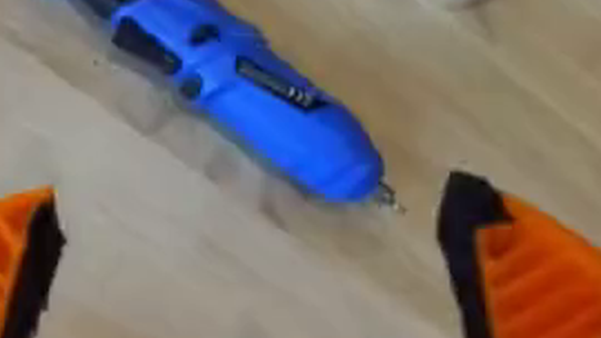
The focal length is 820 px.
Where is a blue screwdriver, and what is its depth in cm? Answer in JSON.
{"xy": [201, 56], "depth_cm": 39.6}
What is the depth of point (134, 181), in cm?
42.0
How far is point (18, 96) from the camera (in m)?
0.41
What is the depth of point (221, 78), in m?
0.40
